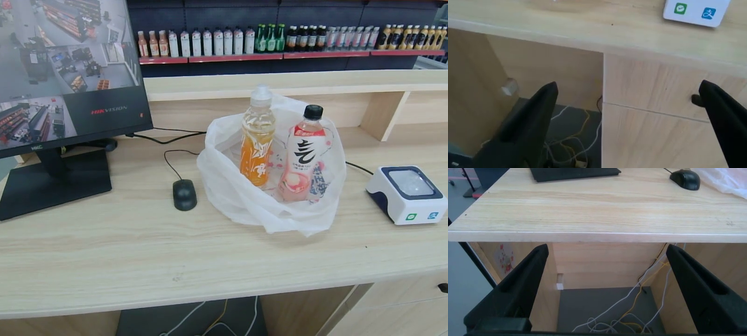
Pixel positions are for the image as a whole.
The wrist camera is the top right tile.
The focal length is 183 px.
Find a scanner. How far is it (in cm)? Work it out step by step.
Location: (698, 7)
Edge pixels: (663, 10), (725, 10)
Size in the image = 725 − 663 = 62 px
Real size ≈ 9.8 cm
Depth = focal length × real size ÷ size in the image = 183 × 9.8 ÷ 62 = 28.9 cm
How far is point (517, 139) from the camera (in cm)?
7.6
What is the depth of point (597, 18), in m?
0.32
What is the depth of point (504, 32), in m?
0.29
